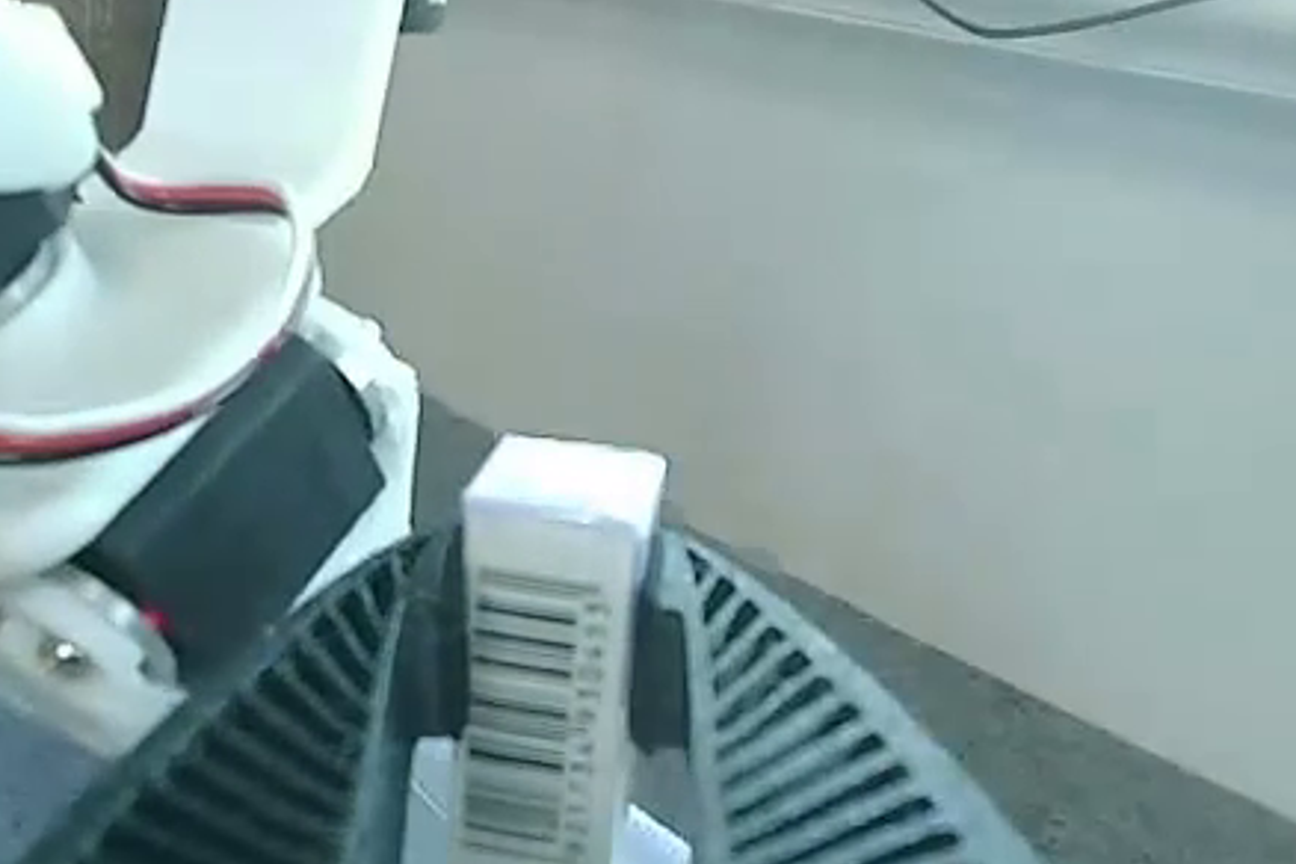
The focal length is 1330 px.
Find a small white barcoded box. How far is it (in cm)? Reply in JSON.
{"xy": [560, 516], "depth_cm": 11.6}
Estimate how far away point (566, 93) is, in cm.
58.8
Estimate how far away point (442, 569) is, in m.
0.119
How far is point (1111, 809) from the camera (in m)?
0.459
